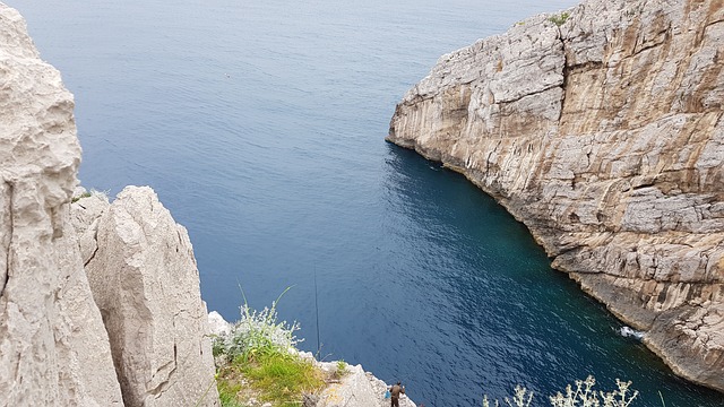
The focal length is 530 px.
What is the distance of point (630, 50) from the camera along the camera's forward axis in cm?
4538

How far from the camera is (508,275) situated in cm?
4653

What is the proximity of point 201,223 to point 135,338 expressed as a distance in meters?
43.5

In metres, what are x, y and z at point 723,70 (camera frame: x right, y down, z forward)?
(25.78, -9.48, 37.50)

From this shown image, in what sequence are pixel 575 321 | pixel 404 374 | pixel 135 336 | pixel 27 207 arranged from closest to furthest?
1. pixel 27 207
2. pixel 135 336
3. pixel 404 374
4. pixel 575 321

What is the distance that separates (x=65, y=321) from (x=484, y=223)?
5166 centimetres

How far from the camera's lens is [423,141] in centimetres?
7275

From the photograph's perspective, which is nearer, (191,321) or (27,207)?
(27,207)

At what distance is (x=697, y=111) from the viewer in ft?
129

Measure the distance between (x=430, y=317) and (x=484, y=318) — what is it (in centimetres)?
419

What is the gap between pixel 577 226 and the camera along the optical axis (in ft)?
158

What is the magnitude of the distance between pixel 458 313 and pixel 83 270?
1415 inches

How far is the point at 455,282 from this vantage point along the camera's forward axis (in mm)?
45094

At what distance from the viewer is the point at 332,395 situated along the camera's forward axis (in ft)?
49.0

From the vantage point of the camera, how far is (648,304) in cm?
3966

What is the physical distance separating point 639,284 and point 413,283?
57.8ft

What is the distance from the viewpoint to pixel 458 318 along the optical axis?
40531mm

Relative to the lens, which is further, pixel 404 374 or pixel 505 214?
pixel 505 214

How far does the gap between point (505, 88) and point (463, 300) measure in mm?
25794

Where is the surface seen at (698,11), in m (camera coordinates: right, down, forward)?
(25.16, -14.34, 39.31)

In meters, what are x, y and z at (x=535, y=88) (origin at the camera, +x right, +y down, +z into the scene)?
(17.86, -11.81, 54.06)

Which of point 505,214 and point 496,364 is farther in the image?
point 505,214

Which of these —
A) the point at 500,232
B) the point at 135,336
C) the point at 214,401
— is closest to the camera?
the point at 135,336
